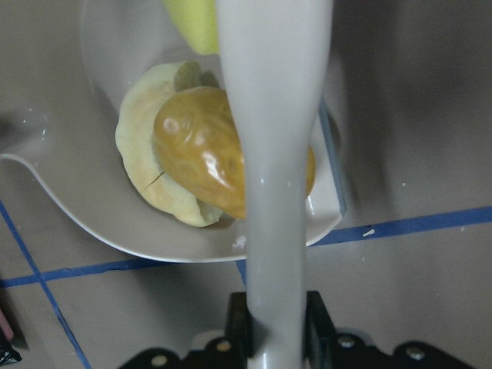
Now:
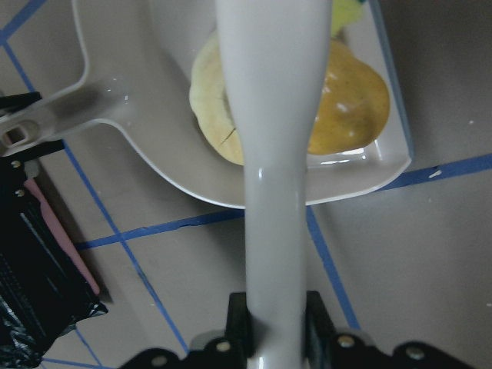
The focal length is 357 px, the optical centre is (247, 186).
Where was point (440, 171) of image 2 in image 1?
[374, 230]
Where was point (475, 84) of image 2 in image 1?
[406, 147]
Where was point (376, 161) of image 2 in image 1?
[309, 215]
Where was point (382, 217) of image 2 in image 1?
[316, 273]
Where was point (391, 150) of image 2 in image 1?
[323, 205]
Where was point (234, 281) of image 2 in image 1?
[163, 331]
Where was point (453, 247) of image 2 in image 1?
[386, 308]
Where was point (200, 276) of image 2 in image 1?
[126, 325]
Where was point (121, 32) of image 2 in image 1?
[46, 60]
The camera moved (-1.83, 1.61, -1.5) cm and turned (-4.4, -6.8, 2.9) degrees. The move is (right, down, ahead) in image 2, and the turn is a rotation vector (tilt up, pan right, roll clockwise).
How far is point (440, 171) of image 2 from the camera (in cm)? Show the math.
In image 1: (374, 230)
Lens distortion: small
With the camera's turn undone = (374, 230) rotated by (4.4, 6.8, -2.9) degrees = (425, 196)
Disparity in y = 196 - 171 = 25 px
Pixels from centre = 196 - 186 = 10 px
Depth = (focal length * move down - pixels from centre * move ahead) / disparity = (357 * 1.61 - 10 * (-1.5)) / 25 = (574.77 - (-15)) / 25 = 589.77 / 25 = 23.6 cm
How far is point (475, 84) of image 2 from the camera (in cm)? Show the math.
In image 1: (406, 147)
Lens distortion: small
With the camera's turn undone = (406, 147) rotated by (4.4, 6.8, -2.9) degrees = (459, 106)
Disparity in y = 106 - 84 = 22 px
Pixels from centre = 106 - 186 = -80 px
Depth = (focal length * move down - pixels from centre * move ahead) / disparity = (357 * 1.61 - (-80) * (-1.5)) / 22 = (574.77 - 120) / 22 = 454.77 / 22 = 20.7 cm
